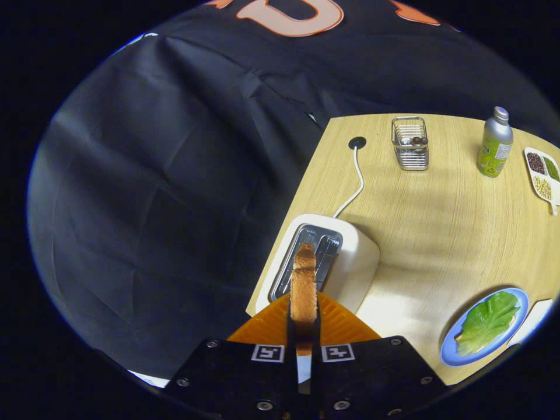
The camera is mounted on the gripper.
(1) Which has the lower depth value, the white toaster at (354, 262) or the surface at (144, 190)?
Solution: white toaster at (354, 262)
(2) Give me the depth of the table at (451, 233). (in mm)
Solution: 254
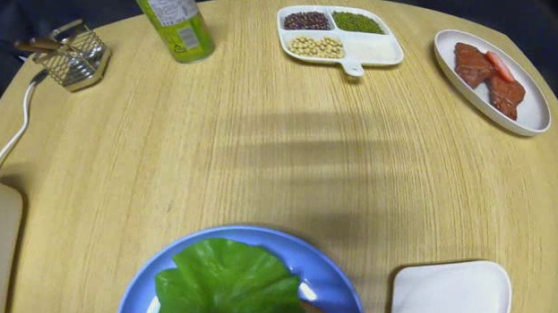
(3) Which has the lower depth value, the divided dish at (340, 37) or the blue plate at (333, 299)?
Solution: blue plate
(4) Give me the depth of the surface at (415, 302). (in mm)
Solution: 201
